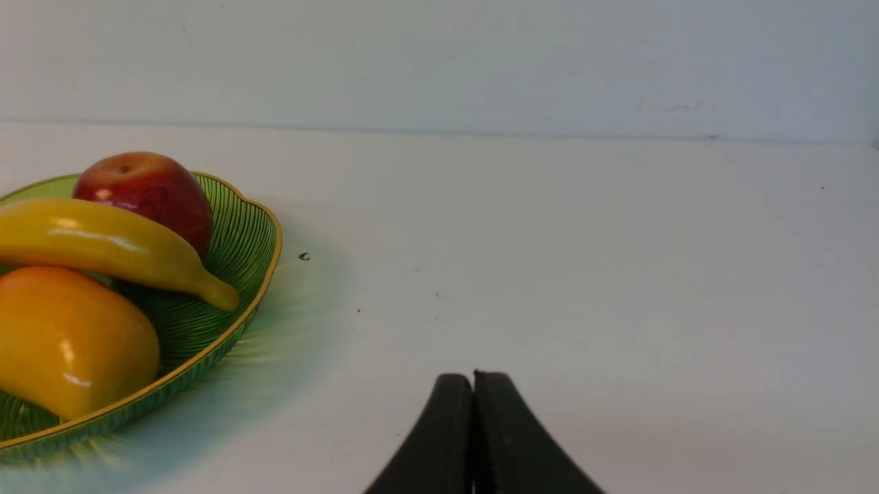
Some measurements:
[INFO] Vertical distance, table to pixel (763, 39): 9 cm
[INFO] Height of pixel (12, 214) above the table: 9 cm
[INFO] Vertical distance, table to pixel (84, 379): 5 cm
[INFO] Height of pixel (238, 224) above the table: 3 cm
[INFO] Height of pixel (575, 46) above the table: 8 cm
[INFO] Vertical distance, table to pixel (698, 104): 3 cm
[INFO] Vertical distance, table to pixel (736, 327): 0 cm
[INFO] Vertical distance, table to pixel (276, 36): 8 cm
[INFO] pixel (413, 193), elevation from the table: 0 cm
